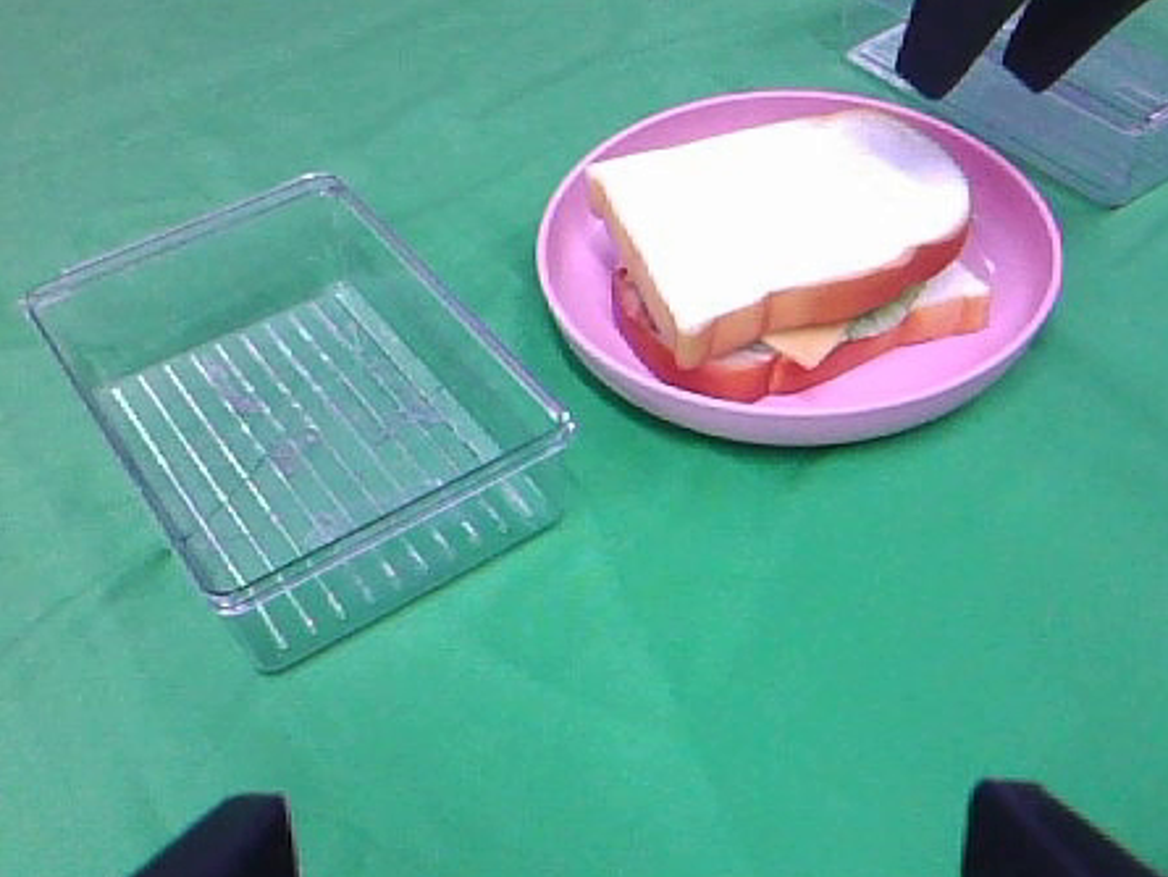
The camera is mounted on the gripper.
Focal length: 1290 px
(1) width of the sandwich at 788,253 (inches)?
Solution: Around 5.5in across.
